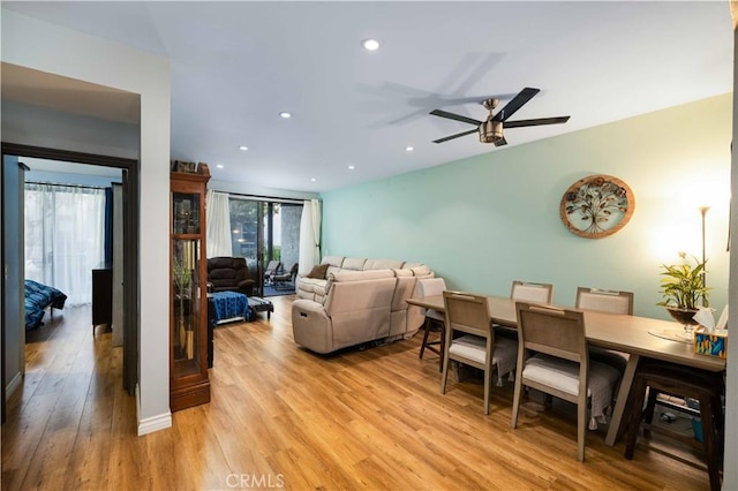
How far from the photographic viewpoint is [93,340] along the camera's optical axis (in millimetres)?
4129

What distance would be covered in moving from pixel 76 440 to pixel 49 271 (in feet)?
17.4

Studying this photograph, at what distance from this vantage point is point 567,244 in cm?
370

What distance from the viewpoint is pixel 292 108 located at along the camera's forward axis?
309 cm

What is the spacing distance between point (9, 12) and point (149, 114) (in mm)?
782

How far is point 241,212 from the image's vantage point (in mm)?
7262

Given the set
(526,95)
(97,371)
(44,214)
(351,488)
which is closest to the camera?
(351,488)

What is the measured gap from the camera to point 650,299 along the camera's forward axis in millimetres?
3117

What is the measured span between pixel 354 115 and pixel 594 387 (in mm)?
3122

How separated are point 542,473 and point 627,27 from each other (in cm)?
279

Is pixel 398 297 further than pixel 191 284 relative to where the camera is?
Yes

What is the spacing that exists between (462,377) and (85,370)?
12.9 feet

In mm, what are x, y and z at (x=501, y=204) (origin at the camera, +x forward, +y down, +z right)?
(4355, -584, 1884)

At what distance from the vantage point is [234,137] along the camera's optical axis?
3.96 metres

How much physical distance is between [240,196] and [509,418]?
6.66 m

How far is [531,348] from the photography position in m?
2.26

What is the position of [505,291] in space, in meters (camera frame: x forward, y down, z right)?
(4.32, 0.65, 1.94)

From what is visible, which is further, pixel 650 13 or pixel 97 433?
pixel 97 433

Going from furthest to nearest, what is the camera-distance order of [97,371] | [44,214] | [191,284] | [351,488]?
1. [44,214]
2. [97,371]
3. [191,284]
4. [351,488]

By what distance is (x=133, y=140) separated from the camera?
8.89 feet

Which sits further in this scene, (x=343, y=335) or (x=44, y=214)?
(x=44, y=214)

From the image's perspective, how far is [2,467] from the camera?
1812 mm

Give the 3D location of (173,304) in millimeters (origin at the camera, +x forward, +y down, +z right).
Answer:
(2445, 476, -1566)
